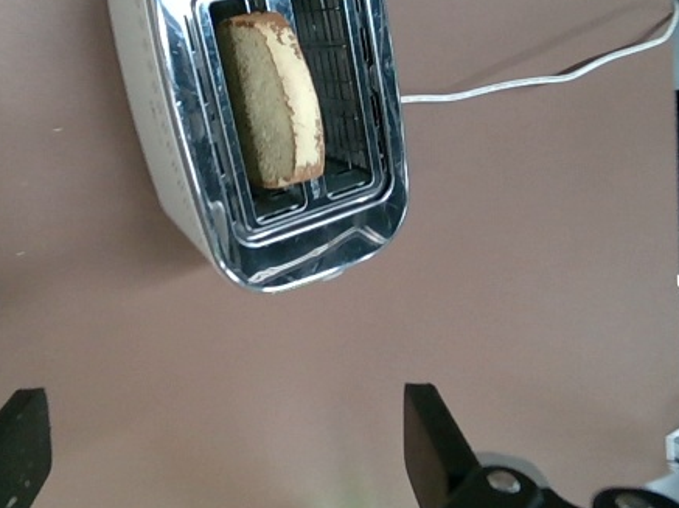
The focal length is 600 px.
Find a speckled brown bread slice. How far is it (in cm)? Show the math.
Position in the image: (272, 98)
Edges: (254, 13), (293, 184)
Apparent size = √((293 − 254)² + (184 − 13)²) = 175 px
Real size ≈ 10.1 cm
Distance from the camera = focal length × real size / apparent size = 600 × 10.1 / 175 = 34.6 cm
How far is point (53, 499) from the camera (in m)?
0.56
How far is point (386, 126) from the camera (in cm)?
40.8
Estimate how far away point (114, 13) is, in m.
0.46
